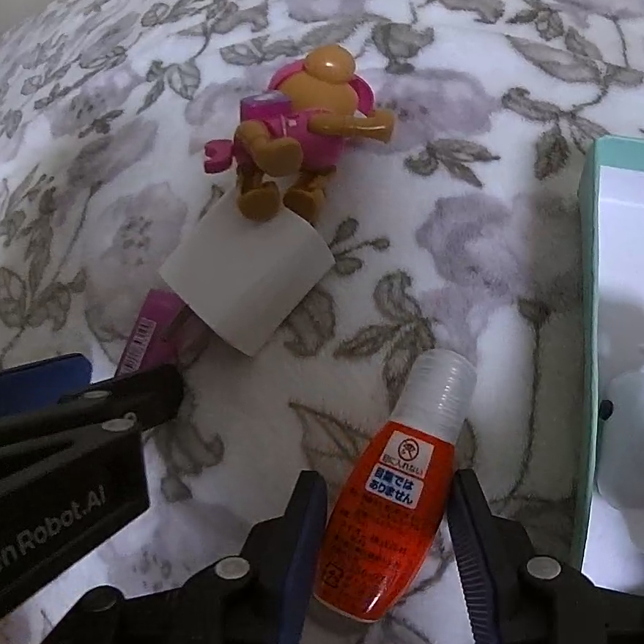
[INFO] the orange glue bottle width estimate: 25 mm
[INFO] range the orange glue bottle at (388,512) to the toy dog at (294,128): 113 mm
